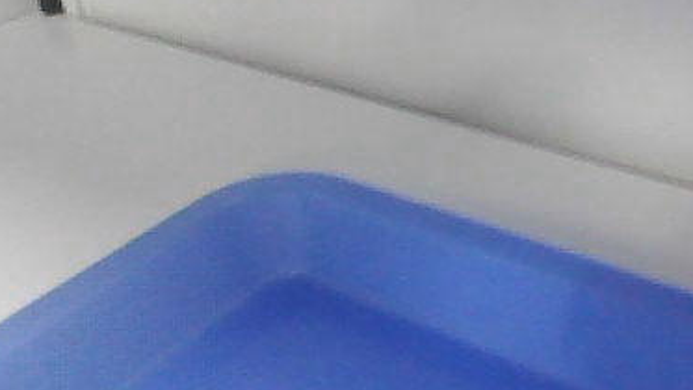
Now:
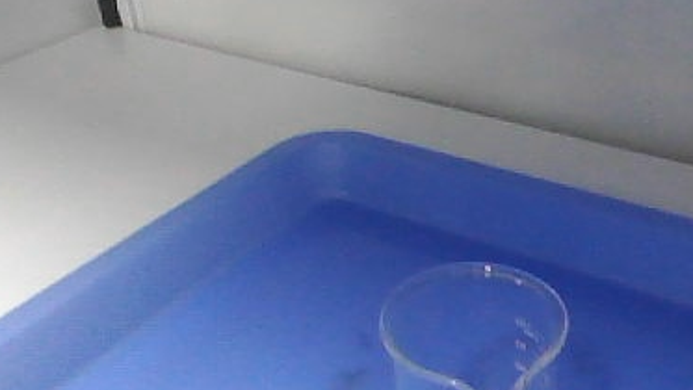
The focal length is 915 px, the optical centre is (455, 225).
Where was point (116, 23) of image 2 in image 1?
[55, 8]
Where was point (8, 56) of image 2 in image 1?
out of view
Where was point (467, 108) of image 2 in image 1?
[500, 131]
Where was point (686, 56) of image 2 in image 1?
out of view
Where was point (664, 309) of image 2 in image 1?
out of view
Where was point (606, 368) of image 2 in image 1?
out of view
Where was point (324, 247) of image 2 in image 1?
[268, 362]
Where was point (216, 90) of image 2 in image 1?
[164, 100]
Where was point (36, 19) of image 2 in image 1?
out of view
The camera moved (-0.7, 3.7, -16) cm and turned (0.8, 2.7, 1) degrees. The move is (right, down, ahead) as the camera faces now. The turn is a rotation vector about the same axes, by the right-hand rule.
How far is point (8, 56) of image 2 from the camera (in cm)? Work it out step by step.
In image 1: out of view, so can't triangulate
Estimated depth ≈ 65.2 cm
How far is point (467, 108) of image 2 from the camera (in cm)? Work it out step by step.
In image 1: (500, 131)
Lens distortion: small
Without the rotation = (500, 131) rotated by (-0.8, -2.7, -1) degrees = (455, 144)
Disparity in y = 144 - 108 = 36 px
Pixels from centre = 144 - 225 = -81 px
Depth = (focal length × move down - pixels from centre × move ahead) / disparity = (915 × 3.7 - (-81) × (-16)) / 36 = (3385.5 - 1296) / 36 = 2089.5 / 36 = 58.0 cm
